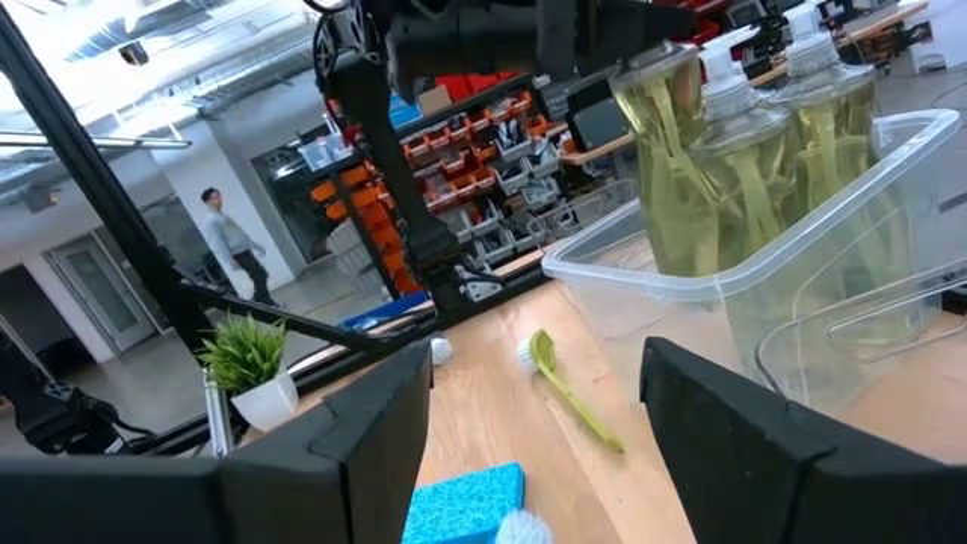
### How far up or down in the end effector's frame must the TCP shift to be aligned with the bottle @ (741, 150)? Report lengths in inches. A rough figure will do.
For the arm to point straight at the bottle @ (741, 150), its up/down shift in the end effector's frame is 1 in up.

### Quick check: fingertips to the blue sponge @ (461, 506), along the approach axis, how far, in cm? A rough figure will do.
Approx. 19 cm.

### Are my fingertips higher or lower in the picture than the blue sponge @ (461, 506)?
In the picture, the fingertips appear higher than the blue sponge @ (461, 506).

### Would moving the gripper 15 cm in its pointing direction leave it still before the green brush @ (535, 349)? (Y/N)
Y.

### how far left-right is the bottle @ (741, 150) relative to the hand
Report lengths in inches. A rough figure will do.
For the bottle @ (741, 150): 6 in right.

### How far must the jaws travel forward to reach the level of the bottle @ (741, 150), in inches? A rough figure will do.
8 in forward.

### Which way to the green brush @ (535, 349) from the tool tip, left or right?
Confirmed: right.

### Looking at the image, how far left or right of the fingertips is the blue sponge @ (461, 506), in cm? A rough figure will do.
Roughly 3 cm left for the blue sponge @ (461, 506).

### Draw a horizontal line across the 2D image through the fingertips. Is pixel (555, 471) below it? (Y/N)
Y.

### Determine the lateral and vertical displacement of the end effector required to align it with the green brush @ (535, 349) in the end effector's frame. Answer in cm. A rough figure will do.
To line the gripper up with the green brush @ (535, 349) in its own frame, it should move 4 cm right and 20 cm down.

